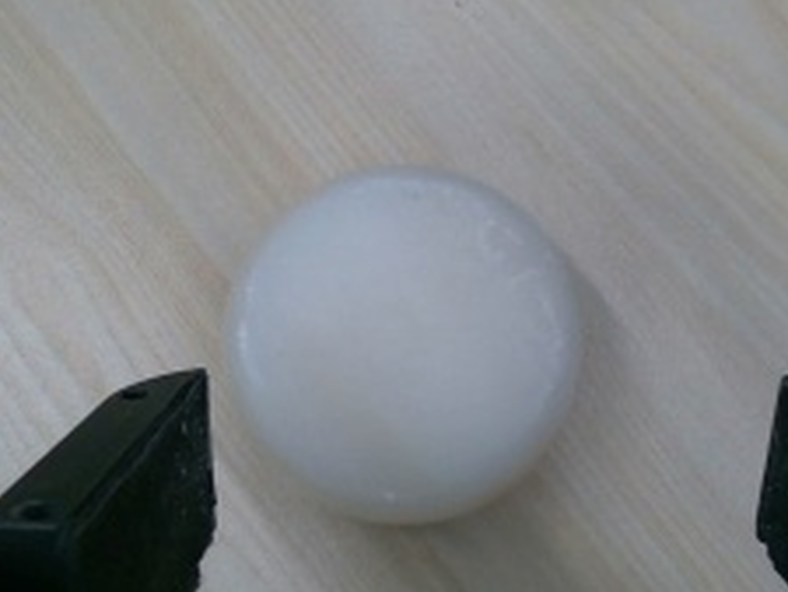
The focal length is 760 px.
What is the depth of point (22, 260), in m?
0.17
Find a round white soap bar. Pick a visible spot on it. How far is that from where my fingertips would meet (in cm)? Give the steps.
Where the fingertips would meet: pixel (471, 415), depth: about 11.2 cm
Round white soap bar: pixel (404, 331), depth: about 13.1 cm
Ahead = object depth - fingertip depth = 13.1 - 11.2 = 1.9 cm
Right of the fingertips: about -1.0 cm
Down from the fingertips: about -1.3 cm
Distance = sqrt(ahead^2 + right^2 + down^2) = sqrt(1.9^2 + (-1.0)^2 + (-1.3)^2) = 2.5 cm
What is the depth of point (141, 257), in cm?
16.8
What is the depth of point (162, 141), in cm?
17.1
